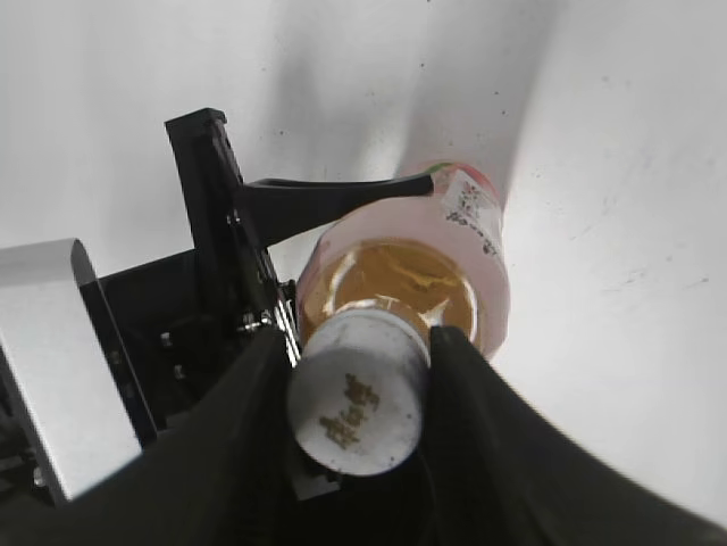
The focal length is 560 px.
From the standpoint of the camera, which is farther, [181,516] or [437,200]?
[437,200]

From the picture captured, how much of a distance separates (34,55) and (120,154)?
0.083 meters

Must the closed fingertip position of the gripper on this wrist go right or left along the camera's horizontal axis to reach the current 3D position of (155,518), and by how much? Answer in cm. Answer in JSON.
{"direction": "left", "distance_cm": 2.1}

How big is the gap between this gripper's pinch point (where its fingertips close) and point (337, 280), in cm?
2.8

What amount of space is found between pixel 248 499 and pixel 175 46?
311mm

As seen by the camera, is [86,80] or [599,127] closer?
[599,127]

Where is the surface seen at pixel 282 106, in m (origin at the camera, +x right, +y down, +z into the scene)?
(-0.048, -0.084, 0.321)

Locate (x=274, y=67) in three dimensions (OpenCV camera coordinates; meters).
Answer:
(-0.052, -0.104, 0.316)

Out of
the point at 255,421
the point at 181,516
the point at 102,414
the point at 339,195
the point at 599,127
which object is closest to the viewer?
the point at 181,516

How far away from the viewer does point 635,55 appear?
26.7 centimetres

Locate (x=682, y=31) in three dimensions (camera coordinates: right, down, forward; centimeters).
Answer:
(14.6, -10.2, 26.0)

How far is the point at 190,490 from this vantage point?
0.065 metres

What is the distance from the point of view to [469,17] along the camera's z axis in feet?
0.927

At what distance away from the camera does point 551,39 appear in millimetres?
275

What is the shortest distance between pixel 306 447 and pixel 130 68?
0.306 m

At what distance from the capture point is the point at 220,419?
0.270ft

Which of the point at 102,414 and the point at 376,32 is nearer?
the point at 102,414

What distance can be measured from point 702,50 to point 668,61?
0.015 meters

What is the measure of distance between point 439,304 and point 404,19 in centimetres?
20.6

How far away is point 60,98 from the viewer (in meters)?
0.359

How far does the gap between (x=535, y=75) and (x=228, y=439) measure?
0.256 meters

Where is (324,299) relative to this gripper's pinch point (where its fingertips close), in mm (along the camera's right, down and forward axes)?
(-10, -13, 21)

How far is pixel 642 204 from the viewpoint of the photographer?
28.4 centimetres

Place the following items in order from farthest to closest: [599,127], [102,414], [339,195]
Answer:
[599,127]
[339,195]
[102,414]

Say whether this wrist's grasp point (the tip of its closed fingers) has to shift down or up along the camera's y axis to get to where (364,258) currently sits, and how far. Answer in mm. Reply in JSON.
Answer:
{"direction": "up", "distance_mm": 24}

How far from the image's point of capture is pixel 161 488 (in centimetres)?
6.6

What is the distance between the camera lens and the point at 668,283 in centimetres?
29.0
